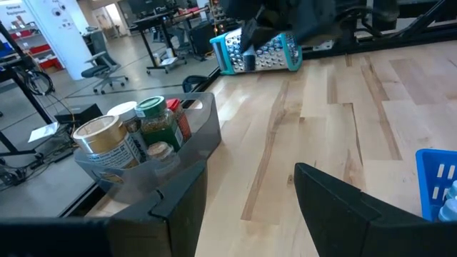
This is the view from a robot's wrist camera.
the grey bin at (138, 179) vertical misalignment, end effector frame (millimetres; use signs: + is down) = 92
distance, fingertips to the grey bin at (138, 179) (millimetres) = 207
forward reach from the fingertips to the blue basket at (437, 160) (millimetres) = 87
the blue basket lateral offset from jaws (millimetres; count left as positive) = -174
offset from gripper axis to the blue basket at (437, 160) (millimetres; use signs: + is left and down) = -174, 40
